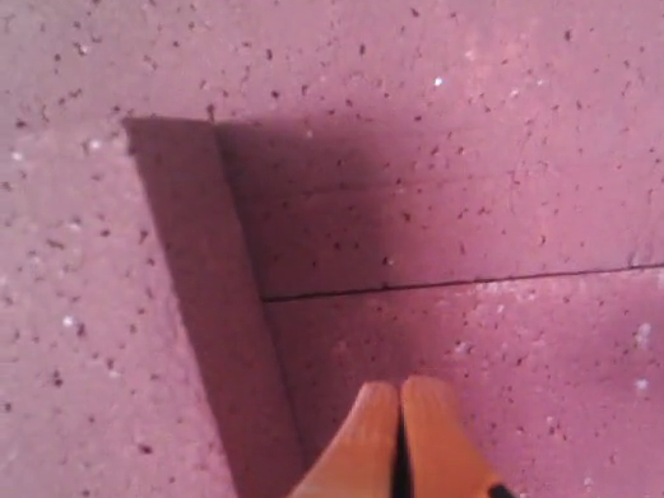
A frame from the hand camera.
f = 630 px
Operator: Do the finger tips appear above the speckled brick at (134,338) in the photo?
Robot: No
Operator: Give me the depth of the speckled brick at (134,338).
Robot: Around 4.5 inches
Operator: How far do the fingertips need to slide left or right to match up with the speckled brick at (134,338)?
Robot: 1.9 inches to the left
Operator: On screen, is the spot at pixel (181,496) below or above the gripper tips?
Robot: Below
